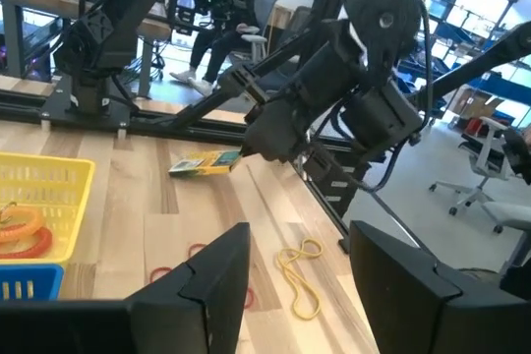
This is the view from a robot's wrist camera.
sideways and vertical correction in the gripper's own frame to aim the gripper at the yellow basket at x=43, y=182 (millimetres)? 261 millimetres to the left, then 64 millimetres down
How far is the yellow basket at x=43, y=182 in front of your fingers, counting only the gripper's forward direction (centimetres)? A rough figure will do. 22 centimetres
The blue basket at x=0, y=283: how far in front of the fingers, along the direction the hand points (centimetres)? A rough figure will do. 9 centimetres
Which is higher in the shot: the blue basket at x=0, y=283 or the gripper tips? the gripper tips
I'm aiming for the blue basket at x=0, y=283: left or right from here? left
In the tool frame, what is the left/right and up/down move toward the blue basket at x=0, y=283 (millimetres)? 202 millimetres to the left, then 88 millimetres down
